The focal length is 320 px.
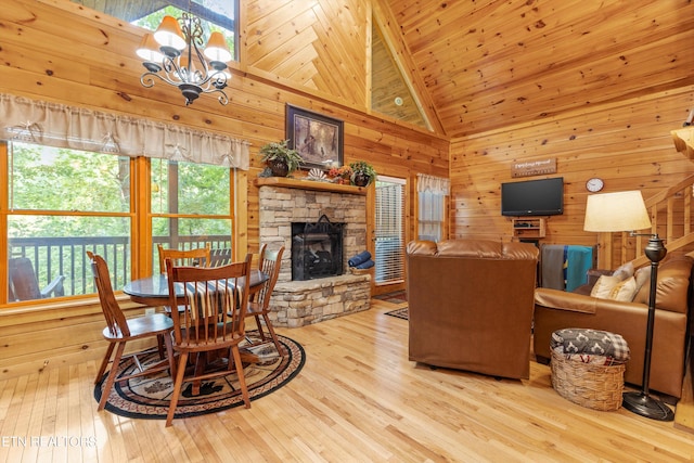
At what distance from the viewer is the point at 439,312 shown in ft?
8.14

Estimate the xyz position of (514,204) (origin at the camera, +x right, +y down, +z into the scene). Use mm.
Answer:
(2982, -483, 5738)

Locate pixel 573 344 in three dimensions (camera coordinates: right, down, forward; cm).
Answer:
(149, 74, 212)

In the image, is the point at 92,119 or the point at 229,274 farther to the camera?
the point at 92,119

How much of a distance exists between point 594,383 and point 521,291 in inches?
26.9

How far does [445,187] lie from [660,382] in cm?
482

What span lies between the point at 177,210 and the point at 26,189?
115cm

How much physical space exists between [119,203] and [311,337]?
232 cm

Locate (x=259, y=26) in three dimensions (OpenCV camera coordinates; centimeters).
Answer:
(-110, -257, 405)

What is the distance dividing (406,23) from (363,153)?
2.35 metres

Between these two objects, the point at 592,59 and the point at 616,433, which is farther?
the point at 592,59

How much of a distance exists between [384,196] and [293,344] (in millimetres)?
3191

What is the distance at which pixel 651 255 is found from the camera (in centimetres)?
208

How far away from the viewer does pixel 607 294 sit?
8.28 ft

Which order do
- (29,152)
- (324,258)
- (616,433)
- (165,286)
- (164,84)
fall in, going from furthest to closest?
(324,258) > (164,84) > (29,152) > (165,286) > (616,433)

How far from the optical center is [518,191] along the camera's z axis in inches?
224

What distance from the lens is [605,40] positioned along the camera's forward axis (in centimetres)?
432

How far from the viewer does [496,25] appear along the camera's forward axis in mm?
4723

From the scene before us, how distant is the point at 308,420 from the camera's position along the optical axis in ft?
6.46

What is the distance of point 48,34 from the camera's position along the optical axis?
274 cm

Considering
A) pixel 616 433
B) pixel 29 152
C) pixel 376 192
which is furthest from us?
pixel 376 192

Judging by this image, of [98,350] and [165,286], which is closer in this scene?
[165,286]

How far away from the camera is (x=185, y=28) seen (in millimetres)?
2701
